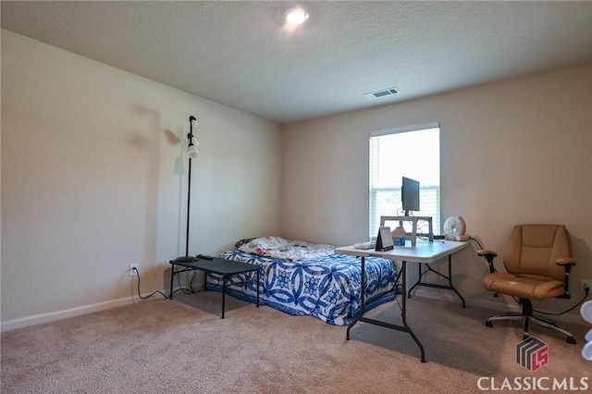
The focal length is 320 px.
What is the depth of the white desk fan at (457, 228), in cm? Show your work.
Opposite edges: (443, 228), (466, 228)
Real span ≈ 25.1 cm
Apparent span = 466 - 443 = 23 px
Distance from the camera = focal length · real span / apparent span = 320 · 25.1 / 23 = 349.2 cm
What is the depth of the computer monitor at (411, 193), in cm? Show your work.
Opposite edges: (408, 177), (408, 216)
Real span ≈ 39.3 cm
Apparent span = 216 - 177 = 39 px
Distance from the camera = focal length · real span / apparent span = 320 · 39.3 / 39 = 322.5 cm
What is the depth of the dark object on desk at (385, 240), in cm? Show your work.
Opposite edges: (384, 226), (384, 251)
Real span ≈ 19.2 cm
Apparent span = 251 - 226 = 25 px
Distance from the camera = focal length · real span / apparent span = 320 · 19.2 / 25 = 245.8 cm
